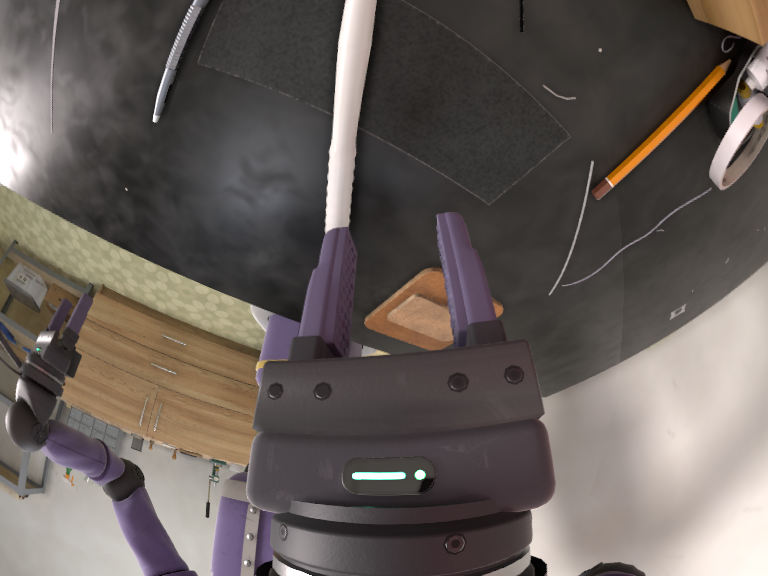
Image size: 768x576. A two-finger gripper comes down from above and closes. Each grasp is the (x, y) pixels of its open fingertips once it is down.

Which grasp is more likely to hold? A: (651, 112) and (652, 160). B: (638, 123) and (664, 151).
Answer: B

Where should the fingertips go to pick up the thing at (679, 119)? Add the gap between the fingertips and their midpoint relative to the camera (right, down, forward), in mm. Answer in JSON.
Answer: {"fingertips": [[662, 105], [675, 134]], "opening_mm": 28, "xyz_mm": [185, -108, 113]}

